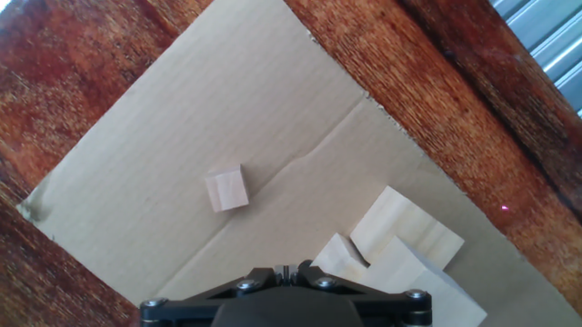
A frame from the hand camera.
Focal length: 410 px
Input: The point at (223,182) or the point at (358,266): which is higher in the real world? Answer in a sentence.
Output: The point at (358,266) is higher.
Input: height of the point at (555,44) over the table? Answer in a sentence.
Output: Its height is 0.0 cm.
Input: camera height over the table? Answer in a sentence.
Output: It's 37.3 cm up.
